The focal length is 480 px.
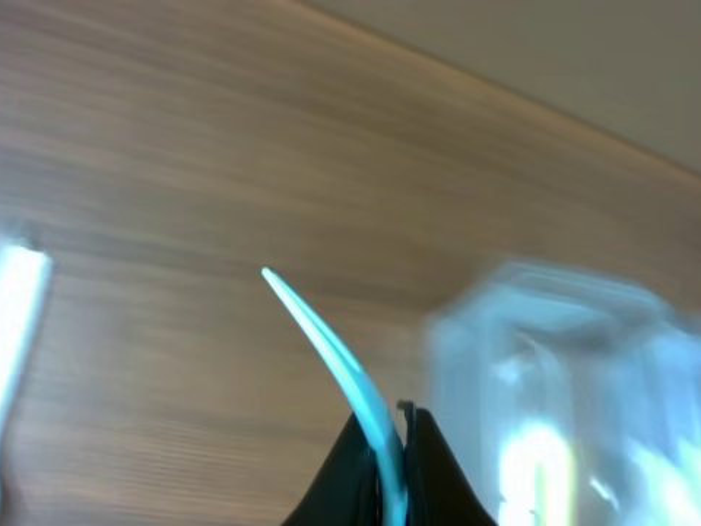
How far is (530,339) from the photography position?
0.355 meters

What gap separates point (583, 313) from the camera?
312 millimetres

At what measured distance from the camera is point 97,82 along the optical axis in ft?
1.054

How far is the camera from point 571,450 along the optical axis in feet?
1.099

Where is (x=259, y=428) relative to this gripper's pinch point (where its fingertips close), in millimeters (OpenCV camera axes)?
(-61, 63, 188)

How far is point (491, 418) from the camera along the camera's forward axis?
1.070 feet

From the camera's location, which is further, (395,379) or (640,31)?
(640,31)

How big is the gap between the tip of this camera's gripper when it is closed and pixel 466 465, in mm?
249

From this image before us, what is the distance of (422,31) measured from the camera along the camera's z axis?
402 mm

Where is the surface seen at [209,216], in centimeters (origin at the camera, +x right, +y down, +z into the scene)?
(-8.9, -3.0, 31.4)

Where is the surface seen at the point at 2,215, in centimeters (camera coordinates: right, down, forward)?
(-19.3, -2.6, 28.1)

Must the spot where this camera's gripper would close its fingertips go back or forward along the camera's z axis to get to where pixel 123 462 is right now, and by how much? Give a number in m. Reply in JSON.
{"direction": "forward", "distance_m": 0.164}

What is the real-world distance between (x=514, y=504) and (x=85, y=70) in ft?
1.324

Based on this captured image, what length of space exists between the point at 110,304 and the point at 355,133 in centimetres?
20.6

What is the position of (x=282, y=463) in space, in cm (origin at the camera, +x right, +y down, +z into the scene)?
(-3.9, 11.7, 28.0)

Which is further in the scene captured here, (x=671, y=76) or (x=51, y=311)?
(x=671, y=76)

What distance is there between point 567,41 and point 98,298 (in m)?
0.396

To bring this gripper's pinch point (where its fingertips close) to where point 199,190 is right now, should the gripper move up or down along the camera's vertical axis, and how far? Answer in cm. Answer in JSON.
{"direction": "up", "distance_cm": 8.1}

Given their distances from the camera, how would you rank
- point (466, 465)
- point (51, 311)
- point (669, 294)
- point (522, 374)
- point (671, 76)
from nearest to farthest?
1. point (51, 311)
2. point (466, 465)
3. point (522, 374)
4. point (671, 76)
5. point (669, 294)

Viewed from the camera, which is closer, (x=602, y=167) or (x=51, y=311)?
(x=51, y=311)

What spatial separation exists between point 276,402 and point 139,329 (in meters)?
0.089

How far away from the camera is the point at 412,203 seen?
14.30 inches

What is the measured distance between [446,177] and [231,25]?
0.657 feet

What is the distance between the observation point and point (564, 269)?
0.388 m

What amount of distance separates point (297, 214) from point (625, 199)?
324 millimetres

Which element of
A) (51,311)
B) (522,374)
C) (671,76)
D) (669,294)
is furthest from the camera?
(669,294)

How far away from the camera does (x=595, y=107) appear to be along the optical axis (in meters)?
0.440
